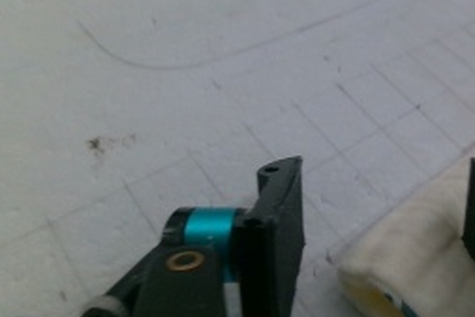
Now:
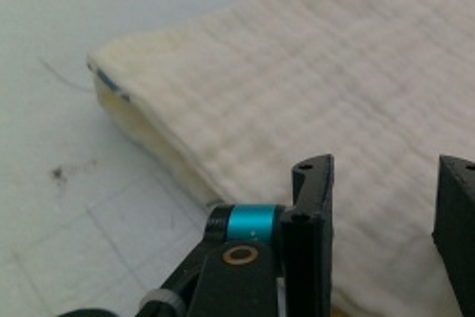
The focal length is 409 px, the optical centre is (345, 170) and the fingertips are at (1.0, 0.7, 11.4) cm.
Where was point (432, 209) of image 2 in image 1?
[463, 212]
